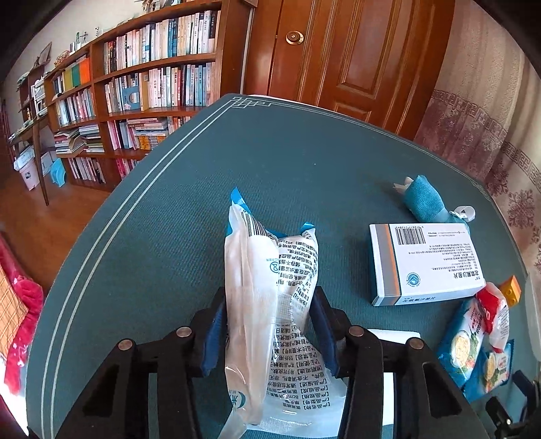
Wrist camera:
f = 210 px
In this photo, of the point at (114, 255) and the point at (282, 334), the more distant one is the point at (114, 255).
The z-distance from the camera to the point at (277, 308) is 92 mm.
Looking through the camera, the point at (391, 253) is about 137 mm away.
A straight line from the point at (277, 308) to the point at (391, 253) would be 100 mm long.
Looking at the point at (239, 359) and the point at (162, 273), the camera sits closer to the point at (239, 359).
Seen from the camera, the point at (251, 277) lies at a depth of 94 mm.
